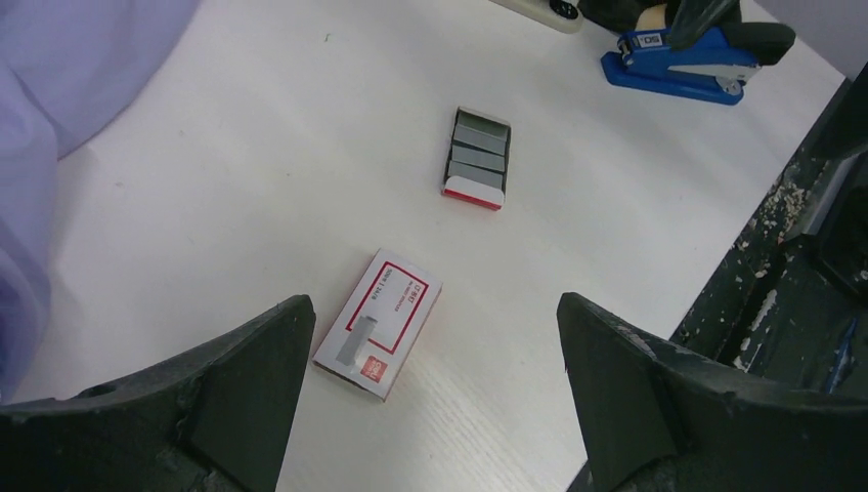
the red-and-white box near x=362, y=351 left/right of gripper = Left.
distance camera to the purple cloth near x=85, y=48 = 22.1 cm.
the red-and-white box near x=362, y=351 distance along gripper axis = 1.6 cm.
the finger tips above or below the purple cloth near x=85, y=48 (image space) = Below.
